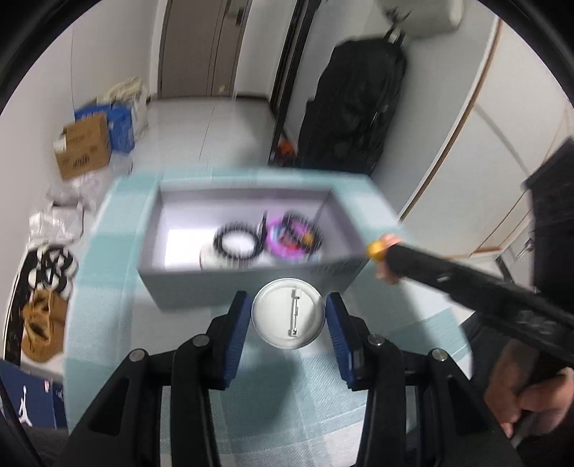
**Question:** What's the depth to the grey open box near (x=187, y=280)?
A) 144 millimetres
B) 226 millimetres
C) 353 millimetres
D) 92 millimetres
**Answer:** A

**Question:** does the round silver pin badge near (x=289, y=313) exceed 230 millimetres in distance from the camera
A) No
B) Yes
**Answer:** A

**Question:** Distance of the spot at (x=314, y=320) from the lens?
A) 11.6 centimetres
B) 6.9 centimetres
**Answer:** A

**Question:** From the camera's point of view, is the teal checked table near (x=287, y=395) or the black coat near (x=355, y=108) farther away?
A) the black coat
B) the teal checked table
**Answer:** A

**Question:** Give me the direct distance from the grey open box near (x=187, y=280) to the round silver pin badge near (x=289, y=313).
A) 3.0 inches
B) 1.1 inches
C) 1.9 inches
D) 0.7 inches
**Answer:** A

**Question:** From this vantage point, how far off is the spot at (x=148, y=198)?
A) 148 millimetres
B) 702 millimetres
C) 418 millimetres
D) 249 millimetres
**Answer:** D

